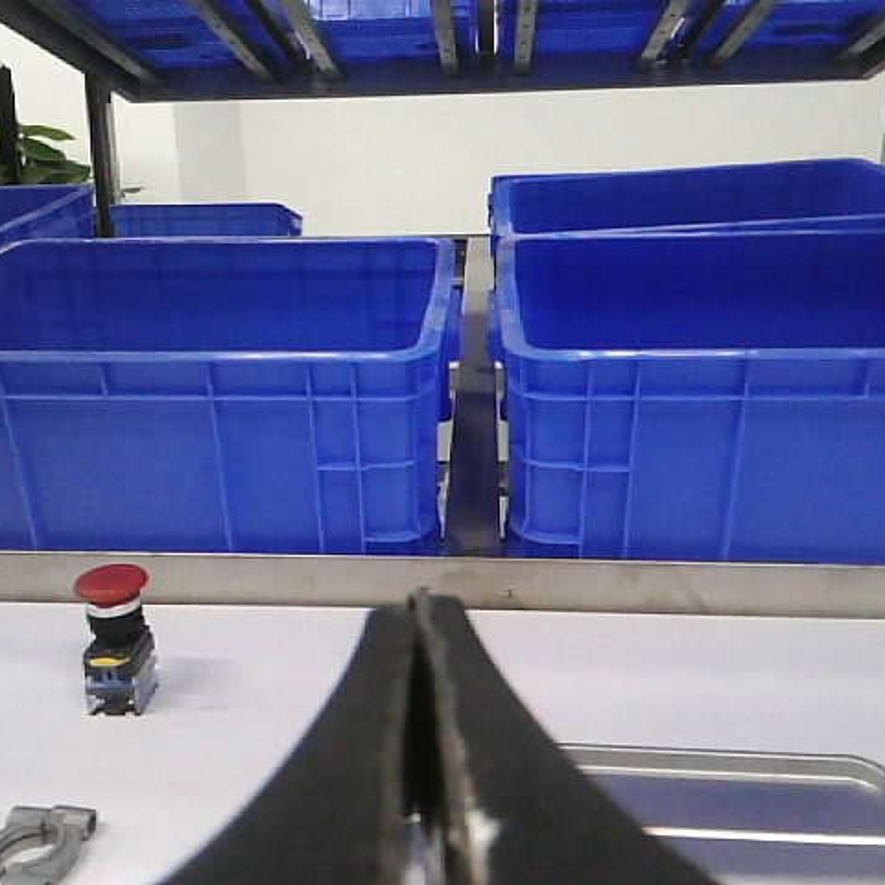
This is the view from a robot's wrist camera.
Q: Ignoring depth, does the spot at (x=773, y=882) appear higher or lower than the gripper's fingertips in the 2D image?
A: lower
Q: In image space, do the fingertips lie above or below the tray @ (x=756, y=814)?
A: above
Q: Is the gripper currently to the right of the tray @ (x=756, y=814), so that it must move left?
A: no
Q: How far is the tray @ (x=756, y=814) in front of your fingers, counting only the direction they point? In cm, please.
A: 22.5
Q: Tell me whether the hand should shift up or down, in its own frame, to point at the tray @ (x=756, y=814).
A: down
